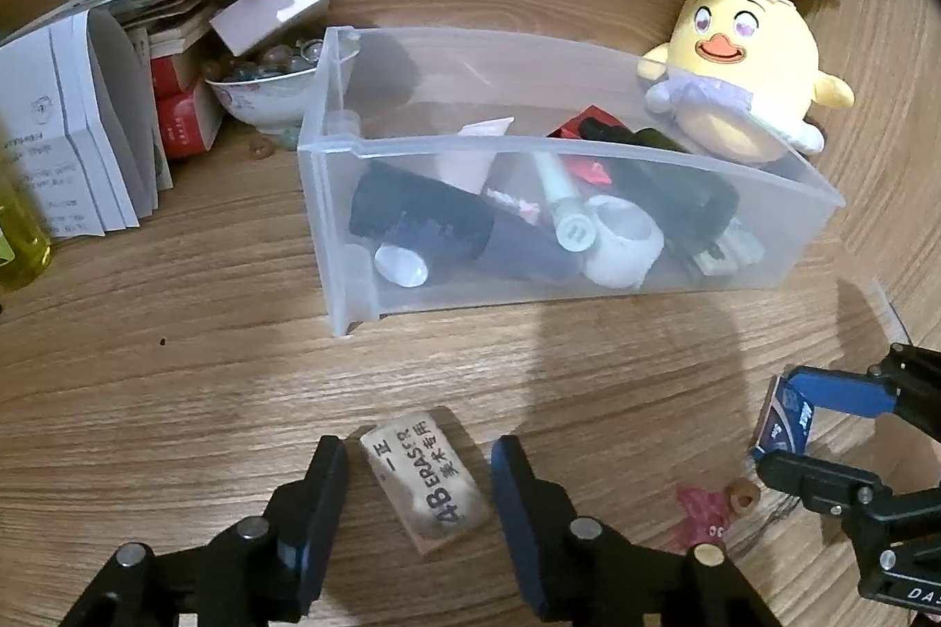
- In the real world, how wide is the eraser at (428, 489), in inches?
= 0.9
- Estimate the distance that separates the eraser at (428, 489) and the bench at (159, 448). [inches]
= 3.8
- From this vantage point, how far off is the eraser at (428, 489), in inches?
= 4.5
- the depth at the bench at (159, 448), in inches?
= 5.0
